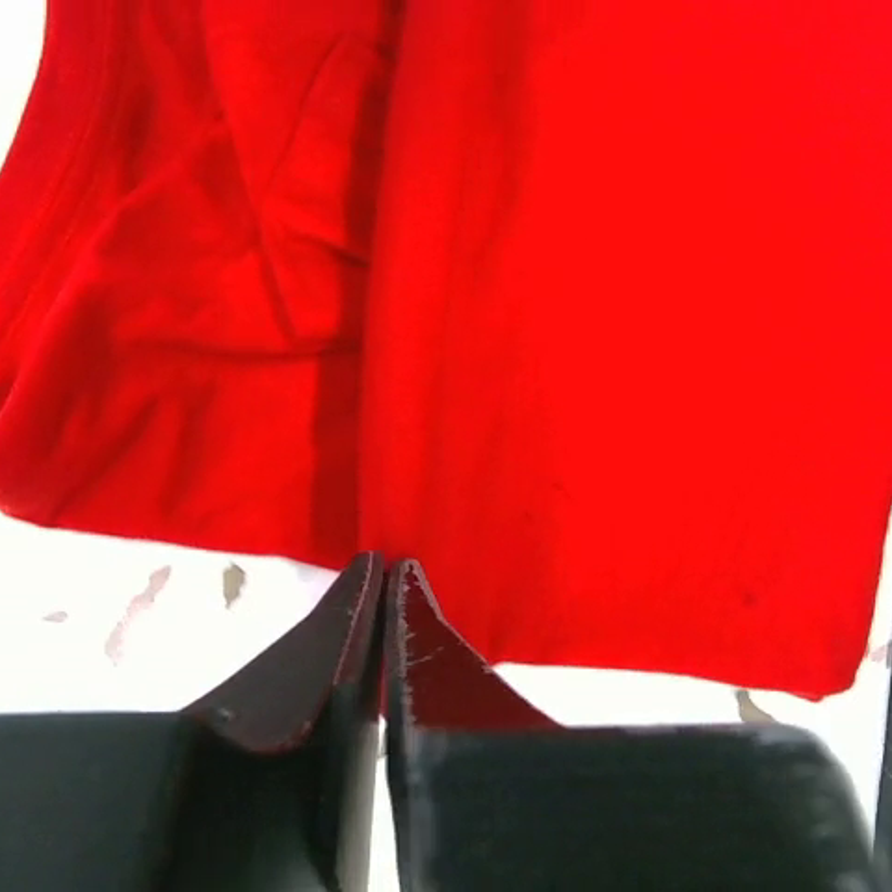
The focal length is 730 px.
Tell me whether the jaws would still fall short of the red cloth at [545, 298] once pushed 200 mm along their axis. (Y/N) N
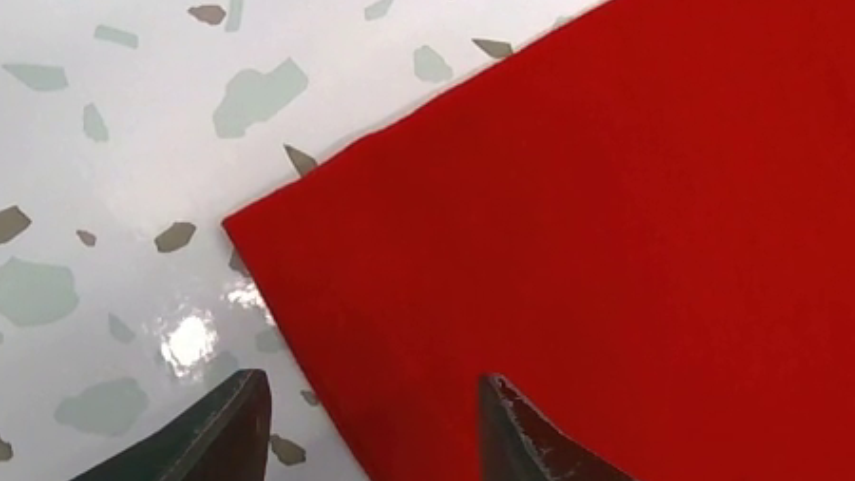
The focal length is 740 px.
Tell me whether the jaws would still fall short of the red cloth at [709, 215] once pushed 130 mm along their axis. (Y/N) N
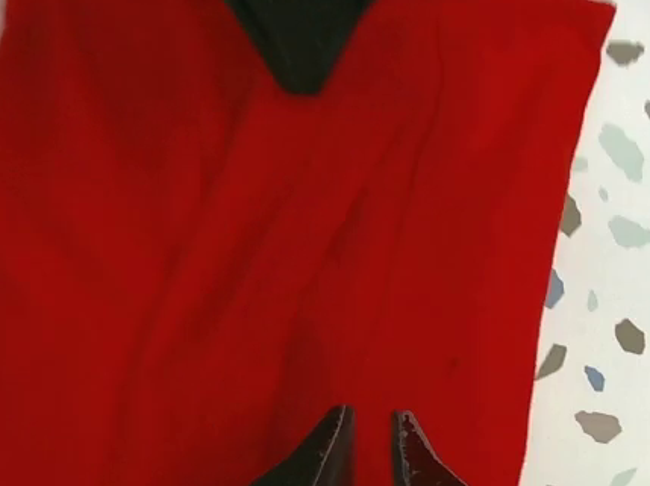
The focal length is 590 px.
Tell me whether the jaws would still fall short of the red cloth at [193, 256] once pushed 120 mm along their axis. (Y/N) N
